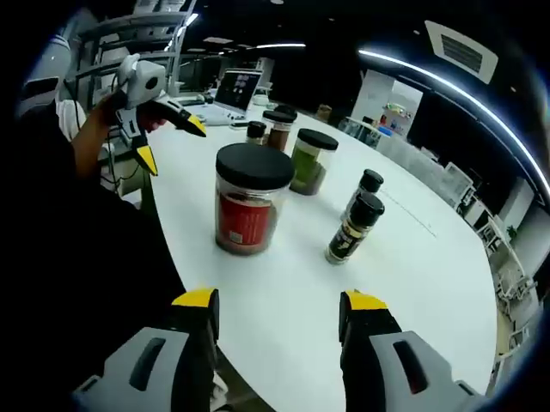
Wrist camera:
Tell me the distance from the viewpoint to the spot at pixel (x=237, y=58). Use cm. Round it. about 417 cm
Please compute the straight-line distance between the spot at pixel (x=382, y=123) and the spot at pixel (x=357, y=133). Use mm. about 651 mm
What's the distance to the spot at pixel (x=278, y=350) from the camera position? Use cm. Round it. about 14 cm
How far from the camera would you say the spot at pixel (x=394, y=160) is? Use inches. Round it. about 38 in
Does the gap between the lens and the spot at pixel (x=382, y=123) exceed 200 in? no
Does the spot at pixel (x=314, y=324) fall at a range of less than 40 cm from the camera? yes
